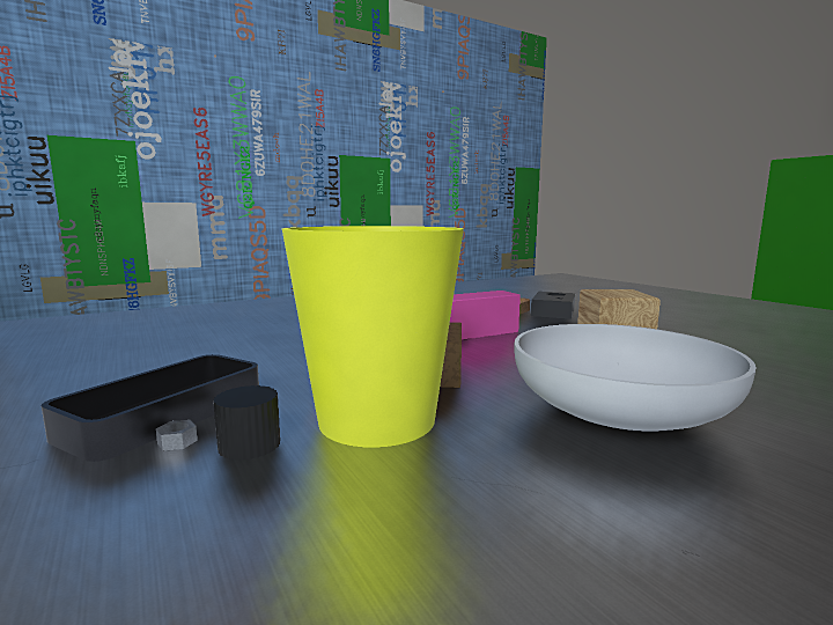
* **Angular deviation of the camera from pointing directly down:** 78°
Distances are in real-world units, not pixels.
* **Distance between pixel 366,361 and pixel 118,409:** 0.16 m
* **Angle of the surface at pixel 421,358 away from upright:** 8°
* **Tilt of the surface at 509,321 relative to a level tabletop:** 90°
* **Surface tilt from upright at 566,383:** 6°
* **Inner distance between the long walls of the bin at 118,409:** 0.04 m
